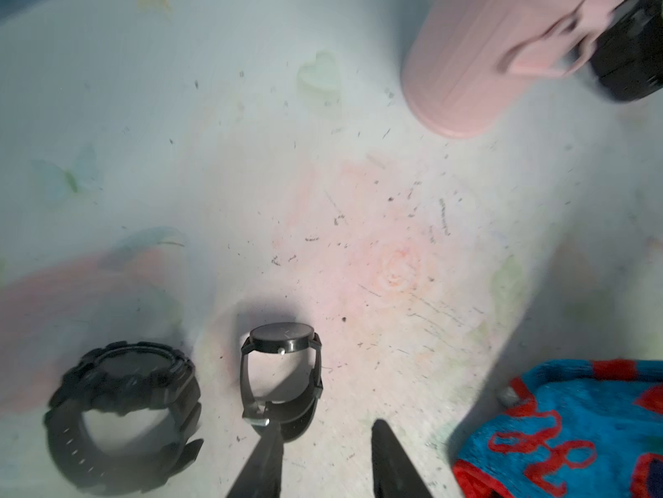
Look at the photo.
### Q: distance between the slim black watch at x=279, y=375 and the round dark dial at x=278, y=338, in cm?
They're about 4.3 cm apart.

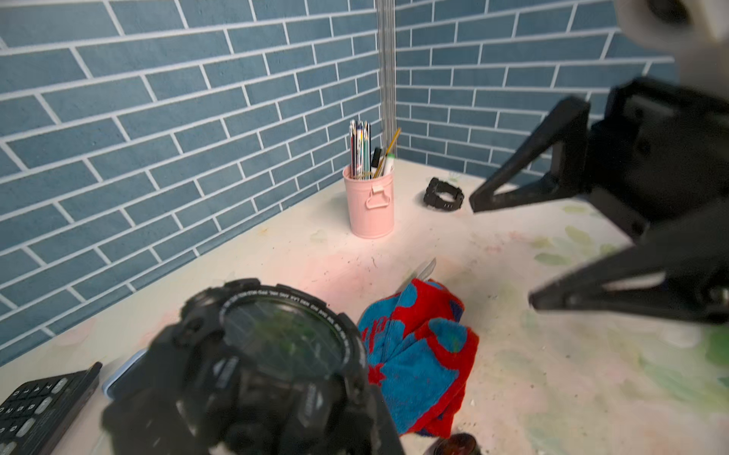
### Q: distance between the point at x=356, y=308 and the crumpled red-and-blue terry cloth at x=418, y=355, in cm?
They're about 13.2 cm apart.

